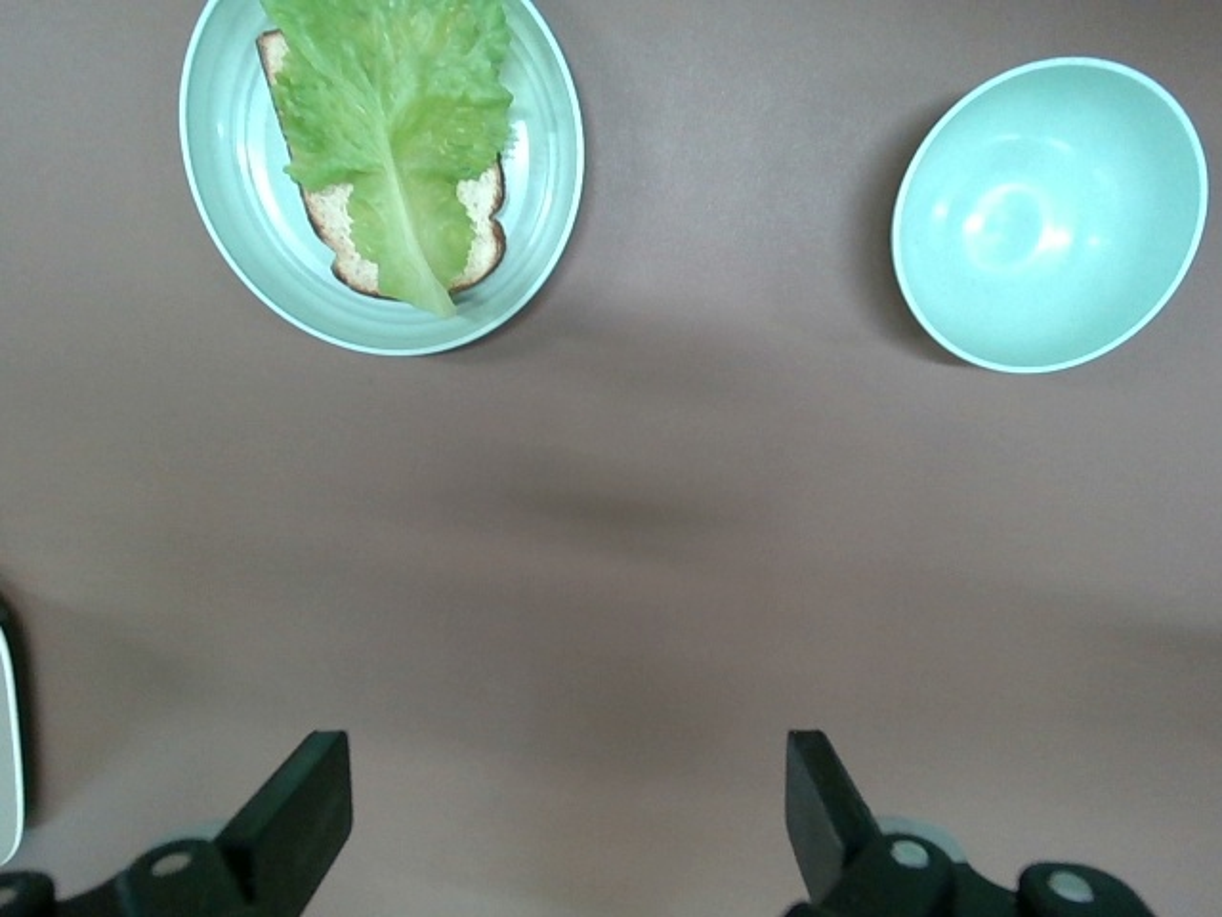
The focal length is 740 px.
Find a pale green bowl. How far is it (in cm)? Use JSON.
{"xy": [1051, 209], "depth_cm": 36.1}
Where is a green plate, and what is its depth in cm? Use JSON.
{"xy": [235, 153], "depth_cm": 37.4}
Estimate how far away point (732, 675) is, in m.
0.463
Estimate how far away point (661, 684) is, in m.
0.467
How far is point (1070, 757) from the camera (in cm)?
46.9
